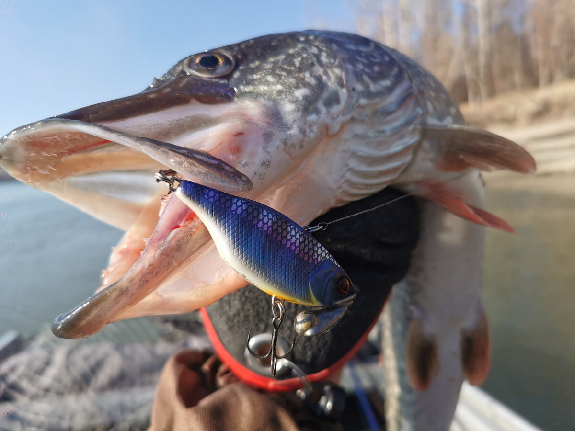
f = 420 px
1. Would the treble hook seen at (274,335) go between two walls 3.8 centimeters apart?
Yes.
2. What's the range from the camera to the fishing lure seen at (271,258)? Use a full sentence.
The estimated depth of the fishing lure seen at (271,258) from the camera is 12.3 centimeters.
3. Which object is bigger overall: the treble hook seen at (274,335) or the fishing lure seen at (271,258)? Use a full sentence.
Comparing the real dimensions of the treble hook seen at (274,335) and the fishing lure seen at (271,258), the bigger is the fishing lure.
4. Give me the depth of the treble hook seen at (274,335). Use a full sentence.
The treble hook seen at (274,335) is at a depth of 14.6 centimeters.
